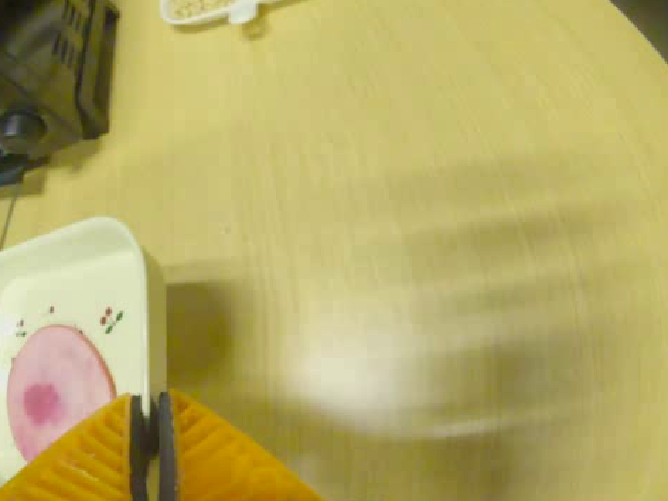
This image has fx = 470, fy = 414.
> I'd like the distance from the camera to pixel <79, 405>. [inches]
6.1 inches
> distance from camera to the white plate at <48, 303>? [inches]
7.3 inches
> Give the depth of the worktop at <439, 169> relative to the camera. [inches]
9.7 inches
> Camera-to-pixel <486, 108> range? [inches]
10.0 inches
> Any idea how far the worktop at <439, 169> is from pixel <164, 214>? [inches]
6.9 inches
